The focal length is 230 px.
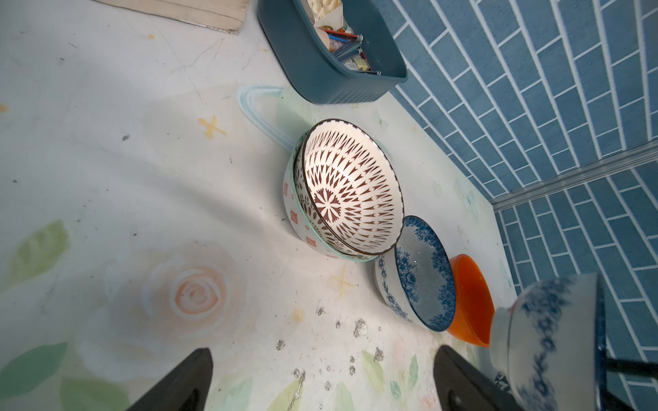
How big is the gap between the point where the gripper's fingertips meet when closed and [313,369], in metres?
0.12

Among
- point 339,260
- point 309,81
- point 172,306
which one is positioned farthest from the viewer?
point 309,81

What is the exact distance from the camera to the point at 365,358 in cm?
23.3

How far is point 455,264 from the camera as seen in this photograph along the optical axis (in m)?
0.31

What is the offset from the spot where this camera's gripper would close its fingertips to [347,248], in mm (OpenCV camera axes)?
(19, -29, 78)

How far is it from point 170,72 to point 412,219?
0.28 metres

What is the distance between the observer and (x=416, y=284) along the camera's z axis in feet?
0.92

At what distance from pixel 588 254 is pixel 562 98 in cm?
38.1

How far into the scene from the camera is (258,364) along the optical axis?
0.17 m

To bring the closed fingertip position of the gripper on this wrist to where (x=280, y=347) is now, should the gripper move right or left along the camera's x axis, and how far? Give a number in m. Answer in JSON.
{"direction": "left", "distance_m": 0.033}

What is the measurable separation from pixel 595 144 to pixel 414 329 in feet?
2.46

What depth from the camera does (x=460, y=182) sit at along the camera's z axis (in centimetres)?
64.4

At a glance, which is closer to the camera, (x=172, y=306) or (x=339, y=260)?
(x=172, y=306)

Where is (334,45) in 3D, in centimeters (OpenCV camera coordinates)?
(2.0, -25.7, 36.4)

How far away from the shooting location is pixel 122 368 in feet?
0.41

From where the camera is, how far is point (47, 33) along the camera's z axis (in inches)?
5.92

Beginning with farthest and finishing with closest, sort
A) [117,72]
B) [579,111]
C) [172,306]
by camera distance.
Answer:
[579,111] → [117,72] → [172,306]

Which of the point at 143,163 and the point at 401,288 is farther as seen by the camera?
the point at 401,288

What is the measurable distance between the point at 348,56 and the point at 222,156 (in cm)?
28.3

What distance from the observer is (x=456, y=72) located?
49.2cm

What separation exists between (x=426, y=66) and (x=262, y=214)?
491mm

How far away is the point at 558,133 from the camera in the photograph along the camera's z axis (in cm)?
59.4

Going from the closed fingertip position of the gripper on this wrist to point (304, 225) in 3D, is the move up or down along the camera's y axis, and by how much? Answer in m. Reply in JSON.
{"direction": "up", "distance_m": 0.046}

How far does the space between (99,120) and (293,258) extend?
16.7cm

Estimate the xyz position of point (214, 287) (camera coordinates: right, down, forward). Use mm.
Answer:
(-77, 46, 165)

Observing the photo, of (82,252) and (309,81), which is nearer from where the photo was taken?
(82,252)

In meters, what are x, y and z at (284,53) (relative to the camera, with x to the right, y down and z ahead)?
(-0.044, -0.185, 0.274)
